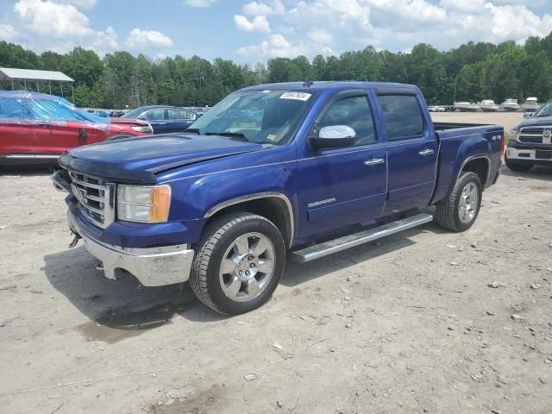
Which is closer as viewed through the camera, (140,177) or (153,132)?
(140,177)

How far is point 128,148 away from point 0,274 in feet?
6.77

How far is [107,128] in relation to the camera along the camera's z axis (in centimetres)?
1088

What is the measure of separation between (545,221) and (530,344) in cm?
401

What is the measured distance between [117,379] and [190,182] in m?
1.42

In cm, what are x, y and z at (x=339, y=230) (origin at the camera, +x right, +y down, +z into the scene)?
(63, 24, 468)

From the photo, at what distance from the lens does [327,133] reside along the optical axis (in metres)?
4.18

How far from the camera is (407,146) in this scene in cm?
511

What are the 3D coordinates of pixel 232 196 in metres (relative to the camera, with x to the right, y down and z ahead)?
(-0.34, -0.08, 3.66)

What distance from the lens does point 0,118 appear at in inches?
384

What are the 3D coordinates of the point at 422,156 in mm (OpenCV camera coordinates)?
(1653, -571, 5320)

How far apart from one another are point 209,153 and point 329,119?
51.6 inches

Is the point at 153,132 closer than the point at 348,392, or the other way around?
the point at 348,392

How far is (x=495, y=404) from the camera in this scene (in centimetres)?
286

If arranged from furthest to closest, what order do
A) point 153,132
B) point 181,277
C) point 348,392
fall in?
point 153,132
point 181,277
point 348,392

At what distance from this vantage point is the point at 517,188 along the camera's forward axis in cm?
938

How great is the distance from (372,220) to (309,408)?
8.48ft

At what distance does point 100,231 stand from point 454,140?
4.31 m

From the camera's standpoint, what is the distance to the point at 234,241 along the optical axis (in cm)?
370

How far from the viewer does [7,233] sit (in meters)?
6.08

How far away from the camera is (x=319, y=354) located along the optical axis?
337cm

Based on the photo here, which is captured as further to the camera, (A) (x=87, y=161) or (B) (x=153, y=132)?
(B) (x=153, y=132)

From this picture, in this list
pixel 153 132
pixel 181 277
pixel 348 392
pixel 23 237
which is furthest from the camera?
pixel 153 132
